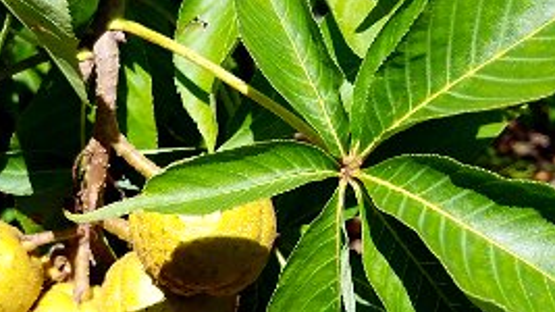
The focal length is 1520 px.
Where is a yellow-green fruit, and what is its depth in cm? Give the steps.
Position in the image: (206, 248)
Endpoints: (138, 252), (273, 242)
Span in pixels = sqrt((273 - 138)^2 + (252 - 242)^2) = 135 px
Actual span: about 3.9 cm
Distance from the camera = focal length * actual span / span in pixels = 1520 * 3.9 / 135 = 43.9 cm
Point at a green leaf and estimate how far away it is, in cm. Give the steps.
Position in the image: (225, 179)
Endpoints: (69, 215), (333, 159)
Span in pixels = sqrt((333 - 69)^2 + (215 - 159)^2) = 270 px
Actual span: about 7.2 cm
Distance from the camera = focal length * actual span / span in pixels = 1520 * 7.2 / 270 = 40.5 cm
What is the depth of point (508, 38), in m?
0.392
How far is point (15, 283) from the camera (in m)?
0.474
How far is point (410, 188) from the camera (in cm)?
40.8
